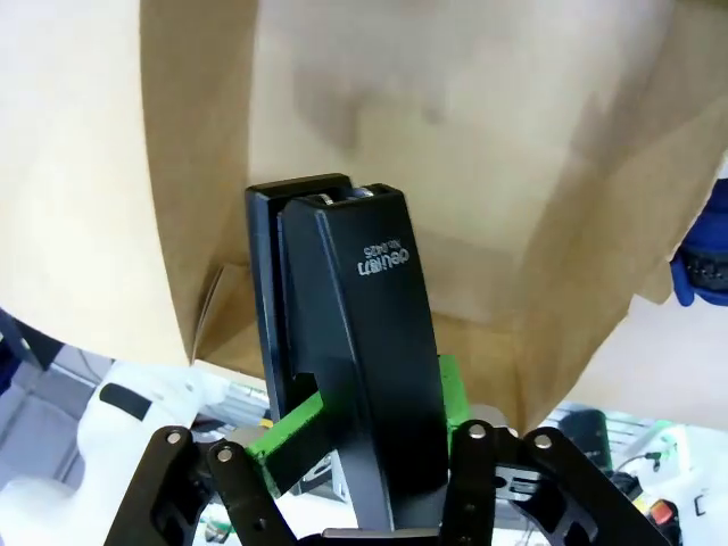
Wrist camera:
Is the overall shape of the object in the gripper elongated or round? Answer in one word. Elongated
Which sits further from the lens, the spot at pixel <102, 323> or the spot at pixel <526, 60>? the spot at pixel <102, 323>
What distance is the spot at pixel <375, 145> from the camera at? around 19.7 cm
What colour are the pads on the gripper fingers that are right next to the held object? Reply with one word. Green
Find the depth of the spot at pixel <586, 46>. around 14.3 cm
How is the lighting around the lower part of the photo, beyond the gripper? It is very bright, with the white areas looking washed out.
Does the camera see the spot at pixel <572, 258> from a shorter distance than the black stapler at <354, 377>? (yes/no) no
